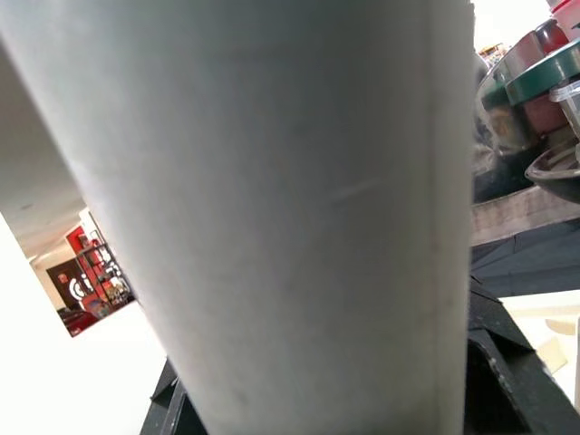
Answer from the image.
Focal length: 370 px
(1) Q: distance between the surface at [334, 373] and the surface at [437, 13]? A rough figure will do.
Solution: about 2 inches
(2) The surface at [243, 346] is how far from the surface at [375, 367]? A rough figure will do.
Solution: about 1 inch
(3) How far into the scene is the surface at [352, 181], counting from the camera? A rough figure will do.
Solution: about 2 inches
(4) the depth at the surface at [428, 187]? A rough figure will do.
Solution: about 2 inches
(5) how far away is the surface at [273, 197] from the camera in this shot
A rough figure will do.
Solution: about 2 inches
